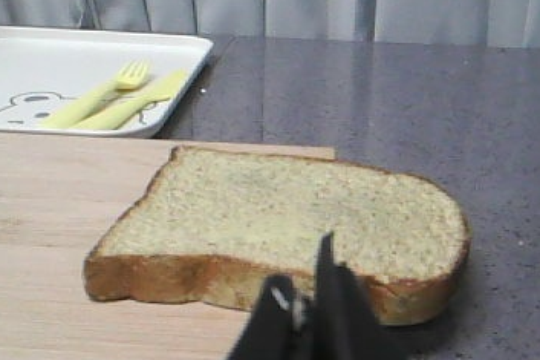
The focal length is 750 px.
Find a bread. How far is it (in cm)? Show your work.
Position in the image: (221, 221)
Edges: (117, 220), (466, 250)
Size in the image = √((466 - 117)² + (250 - 220)²) = 350 px
Physical size ≈ 14.0 cm
Distance from the camera = focal length · physical size / size in the image = 750 · 14.0 / 350 = 30.0 cm
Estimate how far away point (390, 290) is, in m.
0.27
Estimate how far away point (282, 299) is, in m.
0.10
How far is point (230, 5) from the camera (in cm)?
77.2
